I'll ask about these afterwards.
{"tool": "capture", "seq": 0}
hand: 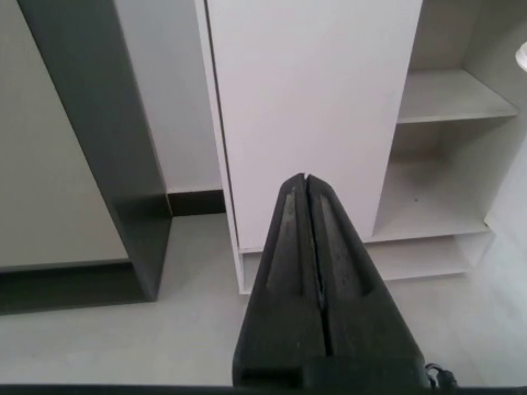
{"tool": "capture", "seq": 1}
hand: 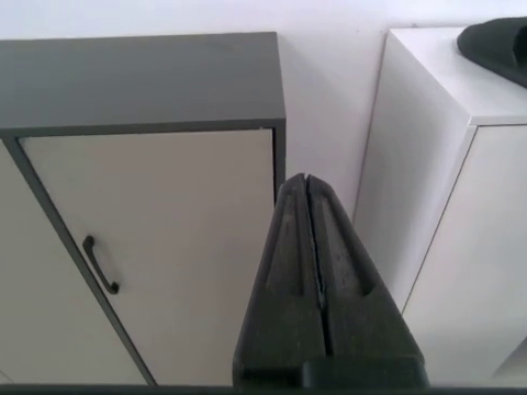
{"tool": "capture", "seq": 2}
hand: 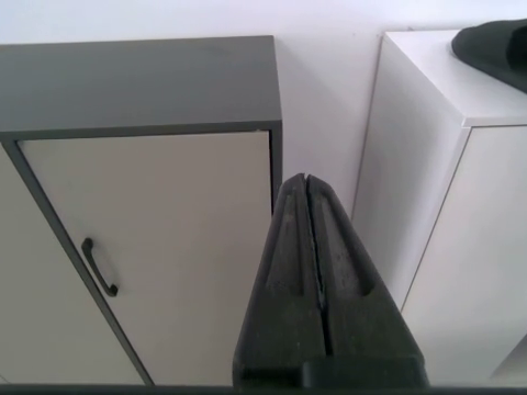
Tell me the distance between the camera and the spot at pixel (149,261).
Approximately 51.3 cm.
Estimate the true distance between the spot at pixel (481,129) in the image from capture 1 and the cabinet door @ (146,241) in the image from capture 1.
Approximately 43.3 cm.
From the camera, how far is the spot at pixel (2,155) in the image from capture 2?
Approximately 40.3 cm.
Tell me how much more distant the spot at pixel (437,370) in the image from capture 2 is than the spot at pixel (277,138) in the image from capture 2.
Approximately 34.8 cm.
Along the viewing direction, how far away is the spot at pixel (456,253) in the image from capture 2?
Approximately 50.6 cm.
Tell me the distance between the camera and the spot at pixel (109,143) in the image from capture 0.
Approximately 62.6 cm.
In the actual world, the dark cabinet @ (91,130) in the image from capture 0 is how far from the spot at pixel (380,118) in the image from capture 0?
Approximately 44.5 cm.
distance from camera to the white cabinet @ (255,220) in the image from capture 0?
Approximately 65.5 cm.
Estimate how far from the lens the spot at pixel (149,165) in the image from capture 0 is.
Approximately 84.2 cm.
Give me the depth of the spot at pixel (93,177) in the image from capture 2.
Approximately 42.4 cm.
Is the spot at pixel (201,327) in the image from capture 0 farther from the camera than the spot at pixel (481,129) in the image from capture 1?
Yes.
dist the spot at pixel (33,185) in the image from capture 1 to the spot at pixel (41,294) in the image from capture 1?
Approximately 21.8 cm.
